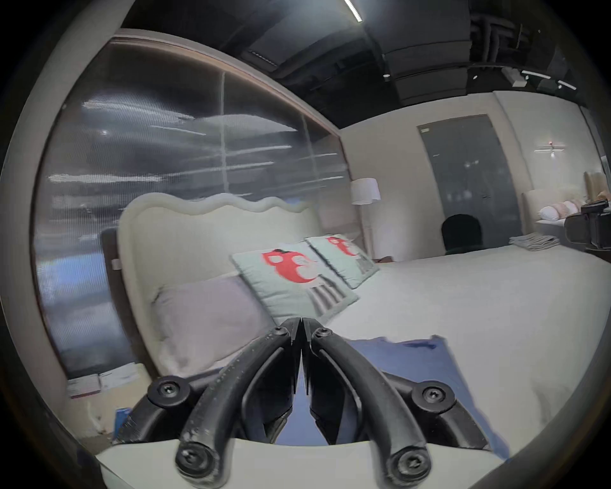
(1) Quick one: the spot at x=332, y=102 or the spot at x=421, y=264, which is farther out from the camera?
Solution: spot at x=332, y=102
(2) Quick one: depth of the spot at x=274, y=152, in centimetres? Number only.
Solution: 143.9
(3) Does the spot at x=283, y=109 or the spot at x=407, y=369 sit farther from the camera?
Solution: spot at x=283, y=109
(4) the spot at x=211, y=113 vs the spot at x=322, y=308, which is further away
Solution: spot at x=211, y=113
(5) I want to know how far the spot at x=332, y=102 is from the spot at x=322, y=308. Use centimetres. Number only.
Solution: 390.1
